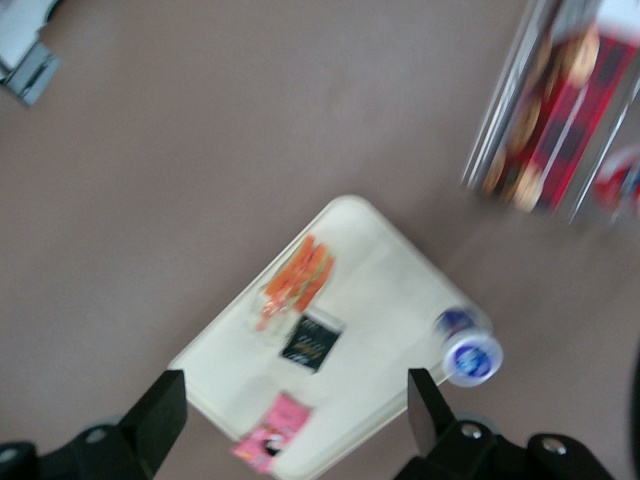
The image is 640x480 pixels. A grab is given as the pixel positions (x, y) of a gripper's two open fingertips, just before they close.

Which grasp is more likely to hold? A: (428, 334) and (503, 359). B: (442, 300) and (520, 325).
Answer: A

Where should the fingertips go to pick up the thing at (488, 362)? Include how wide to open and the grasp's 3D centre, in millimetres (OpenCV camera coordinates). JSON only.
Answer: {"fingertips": [[432, 358], [499, 333]], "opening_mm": 80, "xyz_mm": [159, 120, 433]}

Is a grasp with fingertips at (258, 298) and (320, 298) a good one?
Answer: Yes

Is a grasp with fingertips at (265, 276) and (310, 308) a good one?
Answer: Yes

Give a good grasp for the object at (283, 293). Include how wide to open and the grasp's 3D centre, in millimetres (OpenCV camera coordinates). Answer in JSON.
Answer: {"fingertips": [[260, 264], [320, 313]], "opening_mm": 85, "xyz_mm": [-37, 54, 424]}

